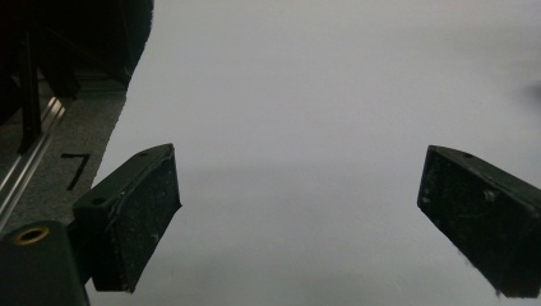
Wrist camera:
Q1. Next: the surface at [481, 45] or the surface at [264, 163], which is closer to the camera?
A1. surface at [264, 163]

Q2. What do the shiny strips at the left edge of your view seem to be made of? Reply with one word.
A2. Metal

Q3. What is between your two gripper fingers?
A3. Only the blank, pale surface

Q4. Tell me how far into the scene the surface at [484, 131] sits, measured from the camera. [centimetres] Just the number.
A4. 20.9

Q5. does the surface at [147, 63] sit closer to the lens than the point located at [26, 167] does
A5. Yes

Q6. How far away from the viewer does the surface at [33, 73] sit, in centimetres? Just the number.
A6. 118.3

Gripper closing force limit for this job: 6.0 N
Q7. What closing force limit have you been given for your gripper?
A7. 6.0 N

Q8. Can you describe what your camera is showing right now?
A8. My two dark gripper fingers are open over a mostly blank, pale surface, with a darker area and some shiny metal strips off to the left.

